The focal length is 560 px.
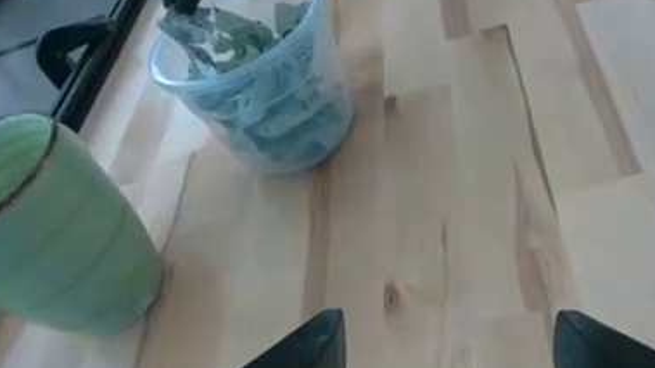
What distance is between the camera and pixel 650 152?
257 millimetres

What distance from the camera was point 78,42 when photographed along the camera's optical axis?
575mm

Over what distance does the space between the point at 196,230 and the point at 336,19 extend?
0.213 metres

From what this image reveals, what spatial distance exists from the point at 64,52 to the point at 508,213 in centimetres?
47.9

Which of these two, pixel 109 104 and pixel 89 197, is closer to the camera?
pixel 89 197

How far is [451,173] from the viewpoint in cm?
30.1

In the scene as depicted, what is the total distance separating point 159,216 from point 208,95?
0.115m

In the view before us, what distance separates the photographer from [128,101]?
511mm

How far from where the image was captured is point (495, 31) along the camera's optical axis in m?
0.371

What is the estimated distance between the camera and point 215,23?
33.3 cm

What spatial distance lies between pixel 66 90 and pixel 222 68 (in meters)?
0.279

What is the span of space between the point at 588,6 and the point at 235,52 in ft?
0.729

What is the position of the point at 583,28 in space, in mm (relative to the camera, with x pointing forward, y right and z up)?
(338, 158, 96)

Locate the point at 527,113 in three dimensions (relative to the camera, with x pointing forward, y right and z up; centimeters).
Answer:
(30.8, 11.3, 4.0)

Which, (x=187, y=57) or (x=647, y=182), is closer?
(x=647, y=182)

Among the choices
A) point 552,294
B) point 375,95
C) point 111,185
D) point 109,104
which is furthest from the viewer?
point 109,104

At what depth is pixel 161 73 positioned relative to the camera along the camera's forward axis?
320 millimetres

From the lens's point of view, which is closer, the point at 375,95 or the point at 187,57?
the point at 187,57

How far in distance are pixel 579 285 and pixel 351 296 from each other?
10.8cm

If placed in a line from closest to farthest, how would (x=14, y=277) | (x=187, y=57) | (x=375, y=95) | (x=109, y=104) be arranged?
(x=14, y=277)
(x=187, y=57)
(x=375, y=95)
(x=109, y=104)

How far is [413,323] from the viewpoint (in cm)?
24.8

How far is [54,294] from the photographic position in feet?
0.911

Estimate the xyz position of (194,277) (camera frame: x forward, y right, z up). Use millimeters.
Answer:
(329, -75, -54)
